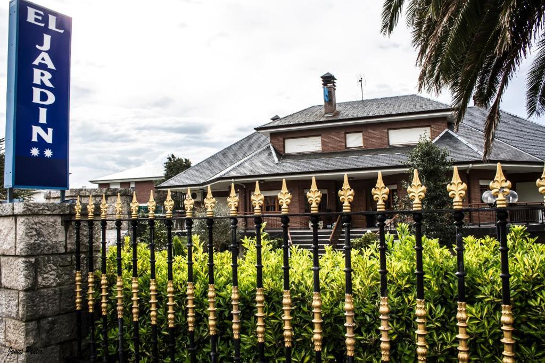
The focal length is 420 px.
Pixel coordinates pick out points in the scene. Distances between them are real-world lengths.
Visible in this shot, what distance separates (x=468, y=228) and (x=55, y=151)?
53.0 feet

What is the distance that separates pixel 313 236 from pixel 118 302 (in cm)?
229

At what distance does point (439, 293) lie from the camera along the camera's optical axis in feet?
9.17

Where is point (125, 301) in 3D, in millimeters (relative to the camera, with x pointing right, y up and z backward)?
(-1530, -1250, -4352)

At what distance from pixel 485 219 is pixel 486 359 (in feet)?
62.1

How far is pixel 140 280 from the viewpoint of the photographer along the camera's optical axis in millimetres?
4270

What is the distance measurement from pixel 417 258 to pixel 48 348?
3717 millimetres

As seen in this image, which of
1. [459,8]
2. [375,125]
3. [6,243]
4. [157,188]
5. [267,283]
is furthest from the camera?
[157,188]

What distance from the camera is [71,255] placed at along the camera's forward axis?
442cm

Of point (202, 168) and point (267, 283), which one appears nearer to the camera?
point (267, 283)

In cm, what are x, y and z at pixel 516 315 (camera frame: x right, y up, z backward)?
(150, -83, -256)

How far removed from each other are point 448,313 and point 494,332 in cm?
27

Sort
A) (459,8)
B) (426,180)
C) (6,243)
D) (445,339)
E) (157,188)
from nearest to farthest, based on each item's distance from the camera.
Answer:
(445,339), (6,243), (459,8), (426,180), (157,188)

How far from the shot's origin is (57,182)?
4.52 m

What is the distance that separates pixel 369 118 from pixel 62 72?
764 inches

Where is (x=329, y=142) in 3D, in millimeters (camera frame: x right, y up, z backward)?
(3212, 2201, -23625)

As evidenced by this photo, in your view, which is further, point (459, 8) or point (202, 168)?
point (202, 168)

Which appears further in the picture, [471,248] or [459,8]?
[459,8]

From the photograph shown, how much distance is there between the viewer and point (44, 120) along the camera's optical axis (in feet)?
14.5

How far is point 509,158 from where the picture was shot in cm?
1911

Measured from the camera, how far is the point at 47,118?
4.44m

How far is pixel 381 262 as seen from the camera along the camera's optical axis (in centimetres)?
265

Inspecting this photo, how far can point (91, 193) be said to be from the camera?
5.65 metres
